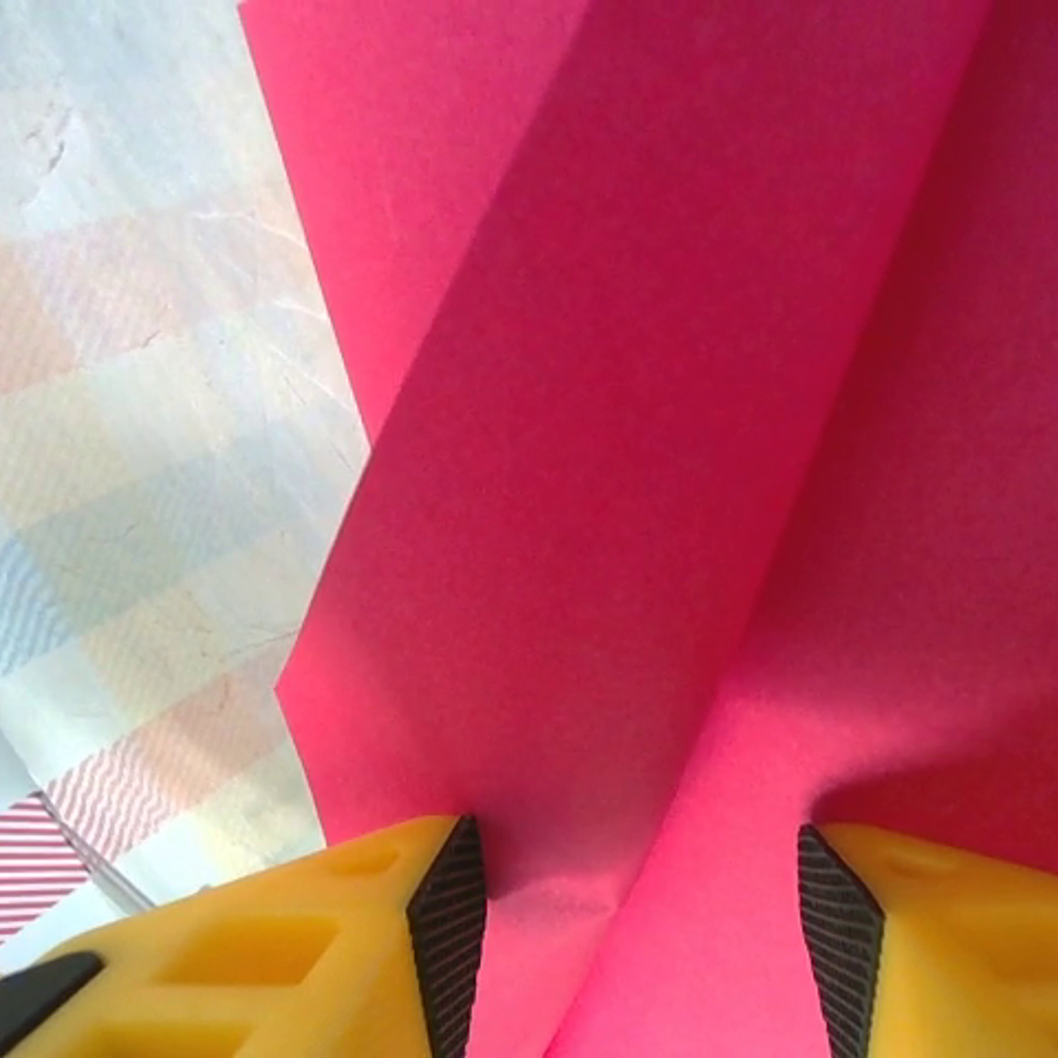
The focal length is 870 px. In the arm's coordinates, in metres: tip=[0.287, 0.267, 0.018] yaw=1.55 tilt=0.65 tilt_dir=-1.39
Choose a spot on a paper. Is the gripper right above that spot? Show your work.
Paper: pixel (821, 333)
Spot straight below the gripper: (647, 858)
Gap right in the picture ≈ 0.010 m
Gap up in the picture ≈ 0.058 m
Picture right, in the arm's axes = (cos(yaw), sin(yaw)) = (cos(1.55), sin(1.55)) = (0.021, 1.000)
Picture up, in the arm's axes = (-sin(yaw), cos(yaw)) = (-1.000, 0.021)
Move = gap right × picture right + gap up × picture up = 0.010 × (0.021, 1.000) + 0.058 × (-1.000, 0.021) = (-0.058, 0.011) m
Target = tip + move = (0.287, 0.267) + (-0.058, 0.011) = (0.229, 0.278) m
Distance to move = √((-0.058)² + 0.011²) = 0.059 m
Lined up (within 0.02 m)? 0.059 ≥ 0.02, so no
